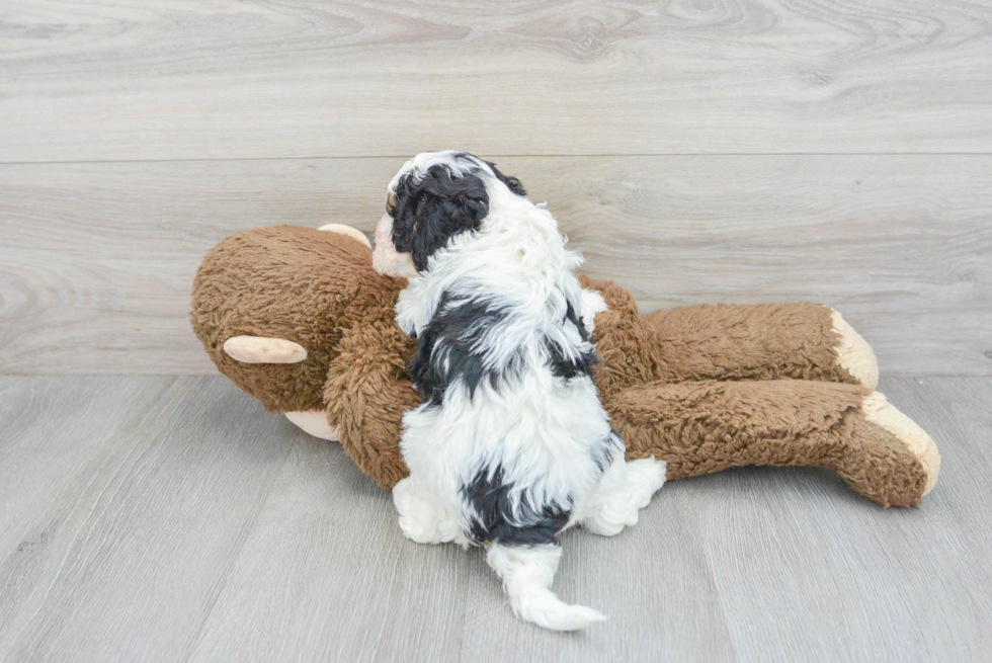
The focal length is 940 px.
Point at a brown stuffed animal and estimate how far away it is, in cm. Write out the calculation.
Position in the image: (642, 378)
Edges: (191, 312), (925, 433)
Apparent size = sqrt((925 - 191)^2 + (433 - 312)^2) = 744 px
Real size ≈ 48.0 cm
Depth = focal length * real size / apparent size = 940 * 48.0 / 744 = 60.6 cm
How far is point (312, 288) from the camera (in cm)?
59.8
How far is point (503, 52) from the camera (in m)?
0.64
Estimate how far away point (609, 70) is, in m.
0.64
